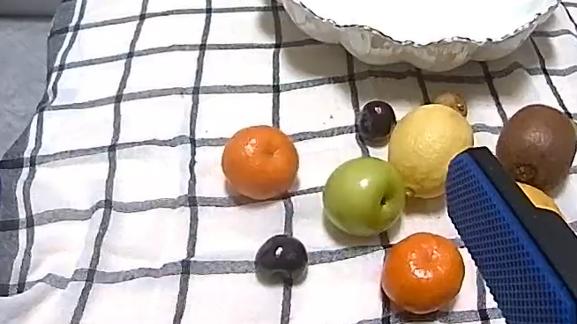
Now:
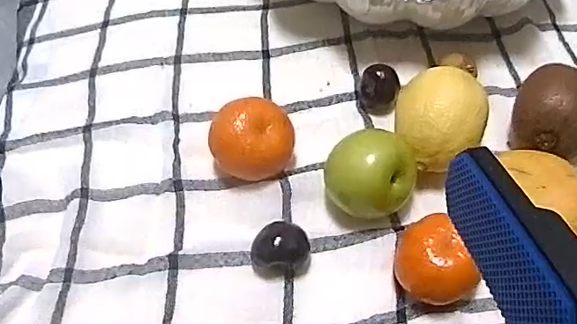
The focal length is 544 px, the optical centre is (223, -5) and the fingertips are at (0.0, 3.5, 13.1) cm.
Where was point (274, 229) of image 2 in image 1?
[277, 241]
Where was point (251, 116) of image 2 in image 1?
[260, 142]
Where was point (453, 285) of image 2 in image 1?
[433, 296]
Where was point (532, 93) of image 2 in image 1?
[514, 130]
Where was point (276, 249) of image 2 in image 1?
[277, 258]
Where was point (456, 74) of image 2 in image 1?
[445, 112]
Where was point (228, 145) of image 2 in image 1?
[239, 166]
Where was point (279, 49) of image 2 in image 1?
[288, 84]
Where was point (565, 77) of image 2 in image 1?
[545, 117]
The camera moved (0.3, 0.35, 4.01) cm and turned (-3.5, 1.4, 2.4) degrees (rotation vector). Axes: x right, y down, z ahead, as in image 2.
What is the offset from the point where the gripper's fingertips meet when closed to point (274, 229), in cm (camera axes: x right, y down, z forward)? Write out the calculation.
In image 1: (277, 241)
Lens distortion: too large to triangulate
Estimated depth ≈ 25.0 cm
Right of the camera ≈ 2.5 cm
Down from the camera ≈ 11.5 cm
From the fingertips = (right, down, depth) − fingertips = (2.5, 11.5, 25.0) − (0.0, 3.5, 13.1) = (2.5, 8.0, 11.9) cm
Between the fingers? no
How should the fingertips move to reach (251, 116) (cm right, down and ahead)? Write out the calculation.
In image 1: (260, 142)
Lens distortion: too large to triangulate
Estimated depth ≈ 28.7 cm
Right of the camera = (x − centre x) × depth ÷ focal length = (251 − 223) × 28.7 ÷ 544 = 1.5 cm
Down from the camera = (y − centre y) × depth ÷ focal length = (116 − (-5)) × 28.7 ÷ 544 = 6.4 cm
From the fingertips = (right, down, depth) − fingertips = (1.5, 6.4, 28.7) − (0.0, 3.5, 13.1) = (1.5, 2.9, 15.6) cm
Between the fingers? no
